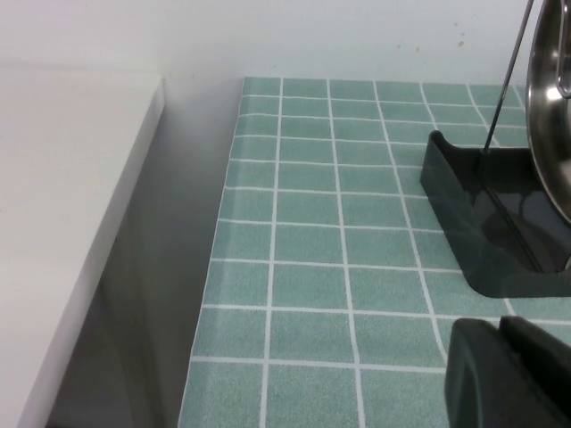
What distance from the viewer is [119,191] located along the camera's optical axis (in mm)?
448

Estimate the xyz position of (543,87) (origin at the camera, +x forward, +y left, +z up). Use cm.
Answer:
(43.2, -20.8, 10.6)

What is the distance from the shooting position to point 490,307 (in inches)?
13.79

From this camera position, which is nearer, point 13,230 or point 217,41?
point 13,230

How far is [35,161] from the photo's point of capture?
460 millimetres

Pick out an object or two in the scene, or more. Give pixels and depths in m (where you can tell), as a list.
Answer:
- rack [482, 232]
- white counter [62, 196]: 0.425 m

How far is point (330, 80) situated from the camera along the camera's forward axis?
0.605m

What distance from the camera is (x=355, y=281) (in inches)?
14.15

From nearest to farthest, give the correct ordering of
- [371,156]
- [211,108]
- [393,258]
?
[393,258], [371,156], [211,108]

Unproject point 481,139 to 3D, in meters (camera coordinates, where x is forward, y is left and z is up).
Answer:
(0.517, -0.190, 0.078)

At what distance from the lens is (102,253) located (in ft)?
1.329

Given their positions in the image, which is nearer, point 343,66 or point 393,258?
point 393,258

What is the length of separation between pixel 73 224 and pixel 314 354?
0.683ft

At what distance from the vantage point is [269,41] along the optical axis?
578 millimetres

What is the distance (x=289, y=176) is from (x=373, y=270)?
4.86 inches

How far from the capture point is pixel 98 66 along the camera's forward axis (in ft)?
1.948

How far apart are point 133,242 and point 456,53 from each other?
1.540 ft

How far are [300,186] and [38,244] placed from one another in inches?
7.88
